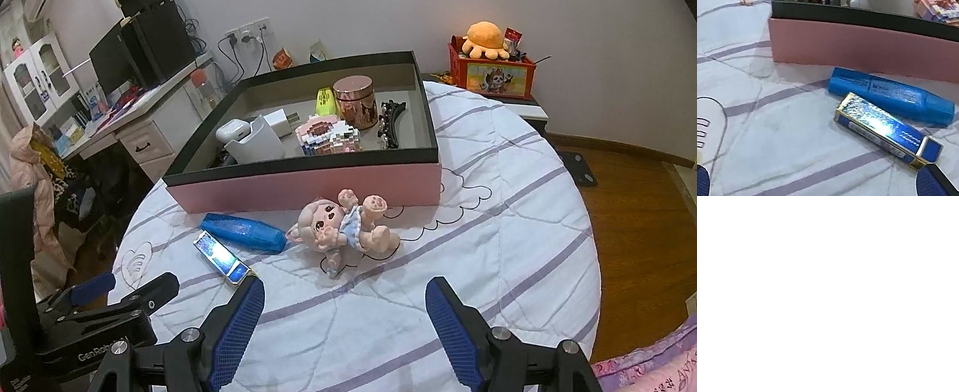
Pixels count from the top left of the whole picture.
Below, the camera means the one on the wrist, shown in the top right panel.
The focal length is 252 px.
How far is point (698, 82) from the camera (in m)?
0.190
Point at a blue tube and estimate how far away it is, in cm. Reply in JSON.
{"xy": [891, 97], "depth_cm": 17.9}
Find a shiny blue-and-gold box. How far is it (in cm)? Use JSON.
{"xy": [888, 131], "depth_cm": 16.0}
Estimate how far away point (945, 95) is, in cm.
19.5
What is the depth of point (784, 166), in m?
0.155
